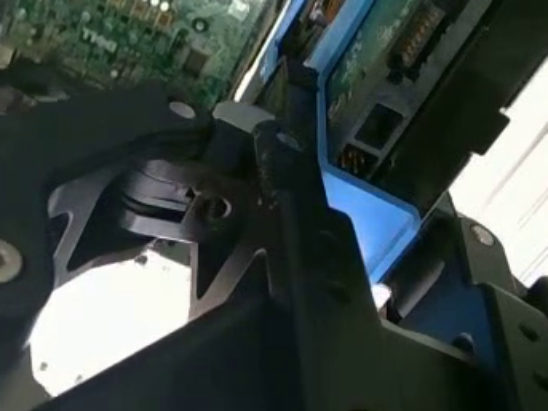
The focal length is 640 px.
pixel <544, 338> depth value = 96 millimeters
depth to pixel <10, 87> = 399 millimeters
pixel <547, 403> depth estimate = 84 millimeters
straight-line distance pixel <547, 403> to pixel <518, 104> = 442 millimeters
